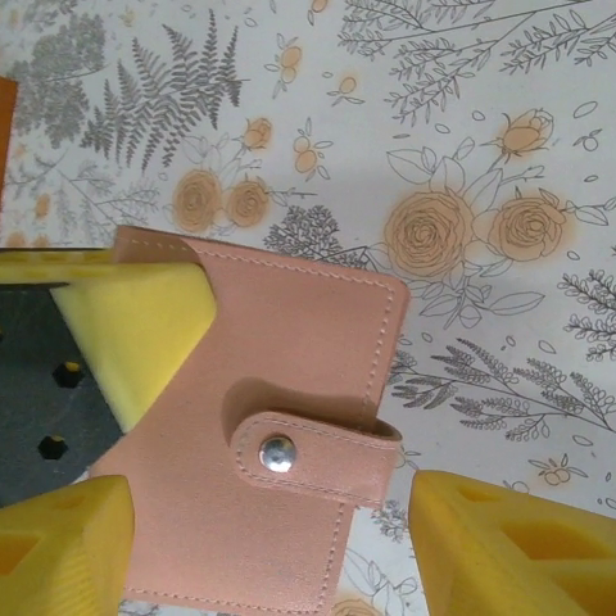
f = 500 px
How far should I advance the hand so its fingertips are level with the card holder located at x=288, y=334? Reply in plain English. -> The along-axis distance from the fingertips to the card holder located at x=288, y=334 works out to 4.4 centimeters.
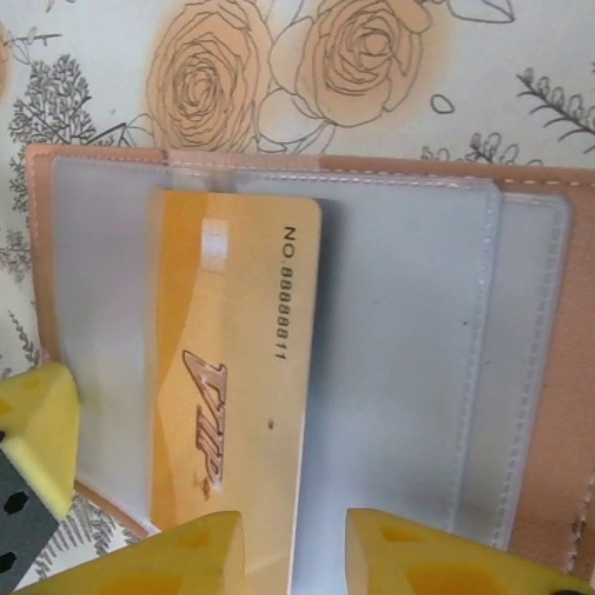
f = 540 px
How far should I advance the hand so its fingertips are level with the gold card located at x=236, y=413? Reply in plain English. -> The along-axis distance from the fingertips to the gold card located at x=236, y=413 works out to 2.6 centimeters.
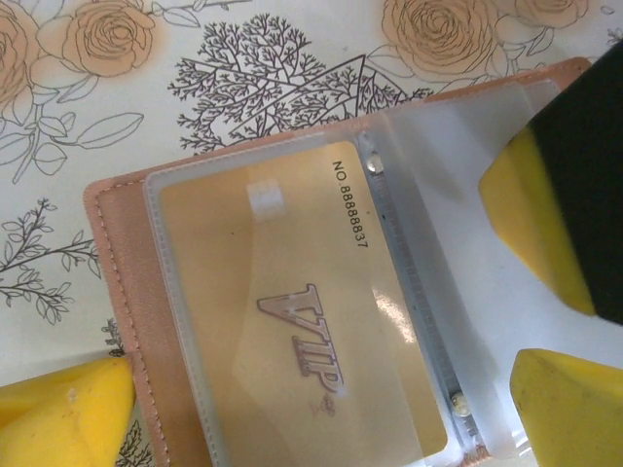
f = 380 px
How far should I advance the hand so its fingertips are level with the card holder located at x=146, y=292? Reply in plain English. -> The along-axis distance from the fingertips to the card holder located at x=146, y=292 works out to 1.4 centimeters.
